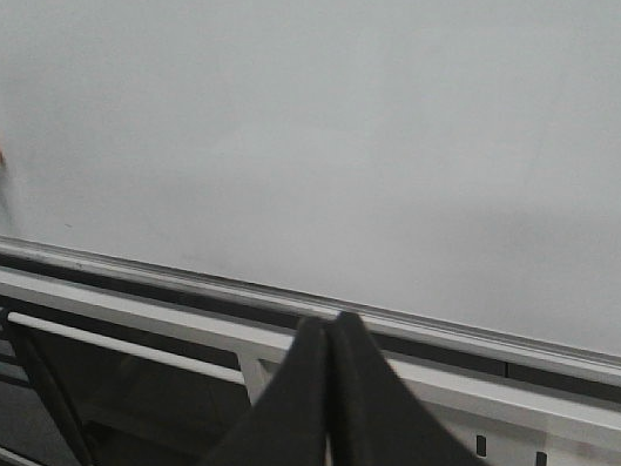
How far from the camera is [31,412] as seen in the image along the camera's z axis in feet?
2.385

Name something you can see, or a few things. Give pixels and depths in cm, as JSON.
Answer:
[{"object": "rail", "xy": [480, 333], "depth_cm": 35.1}]

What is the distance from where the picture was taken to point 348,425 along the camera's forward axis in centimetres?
7.9

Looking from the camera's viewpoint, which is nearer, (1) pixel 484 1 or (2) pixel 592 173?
(1) pixel 484 1

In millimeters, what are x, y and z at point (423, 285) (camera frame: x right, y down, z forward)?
(68, 32, 346)

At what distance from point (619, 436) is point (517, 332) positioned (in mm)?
91

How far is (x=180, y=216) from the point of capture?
15.95 inches

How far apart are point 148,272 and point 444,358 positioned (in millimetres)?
230

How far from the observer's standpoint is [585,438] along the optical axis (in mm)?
361

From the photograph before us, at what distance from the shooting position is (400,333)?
0.371 metres

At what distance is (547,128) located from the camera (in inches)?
10.24

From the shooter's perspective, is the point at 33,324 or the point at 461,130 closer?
the point at 461,130

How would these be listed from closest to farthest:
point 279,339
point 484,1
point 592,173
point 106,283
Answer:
point 484,1 → point 592,173 → point 279,339 → point 106,283

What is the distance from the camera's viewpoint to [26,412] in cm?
73.5

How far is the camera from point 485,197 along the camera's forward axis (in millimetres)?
294

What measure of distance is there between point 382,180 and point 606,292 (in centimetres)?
12.9

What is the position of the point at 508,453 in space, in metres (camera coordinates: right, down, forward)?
(0.140, 0.155, 0.412)

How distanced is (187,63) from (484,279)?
20.9 centimetres
